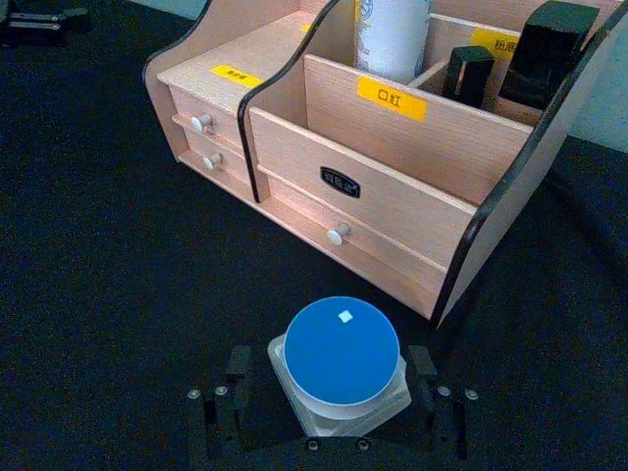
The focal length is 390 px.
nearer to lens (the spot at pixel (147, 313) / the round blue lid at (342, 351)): round blue lid at (342, 351)
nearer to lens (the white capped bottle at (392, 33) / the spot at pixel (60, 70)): white capped bottle at (392, 33)
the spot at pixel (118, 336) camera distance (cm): 25.1
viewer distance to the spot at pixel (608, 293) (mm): 249
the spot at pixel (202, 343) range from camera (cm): 24.4
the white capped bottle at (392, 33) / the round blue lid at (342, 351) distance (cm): 18.9
